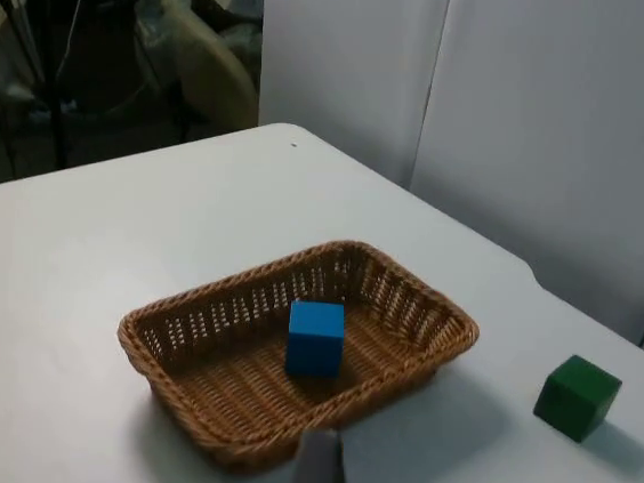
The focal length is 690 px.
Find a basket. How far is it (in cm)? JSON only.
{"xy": [209, 344], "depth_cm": 67.6}
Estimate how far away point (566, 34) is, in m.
0.791
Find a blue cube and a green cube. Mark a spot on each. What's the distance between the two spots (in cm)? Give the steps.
Blue cube: pixel (315, 341), depth: about 62.9 cm
Green cube: pixel (579, 392), depth: about 61.9 cm
Offset in the image plane: about 23.6 cm
Depth offset = 62.9 - 61.9 = 1.0 cm
Straight-line distance = sqrt(offset in the image plane^2 + depth offset^2) = sqrt(23.6^2 + 1.0^2) = 23.6 cm
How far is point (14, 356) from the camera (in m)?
0.658
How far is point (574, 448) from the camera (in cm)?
63.2
